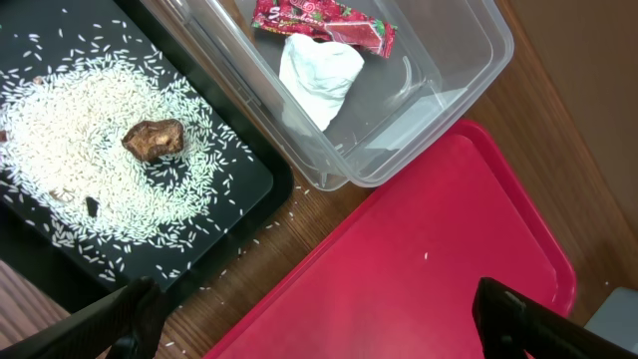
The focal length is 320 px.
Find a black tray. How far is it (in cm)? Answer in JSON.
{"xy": [240, 179], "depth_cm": 29.4}
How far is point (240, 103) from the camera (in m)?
0.293
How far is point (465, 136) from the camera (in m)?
0.369
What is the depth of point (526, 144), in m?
0.405
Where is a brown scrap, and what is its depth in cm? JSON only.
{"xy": [153, 138], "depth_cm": 25.2}
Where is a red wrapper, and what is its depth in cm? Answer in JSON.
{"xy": [324, 23], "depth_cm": 29.9}
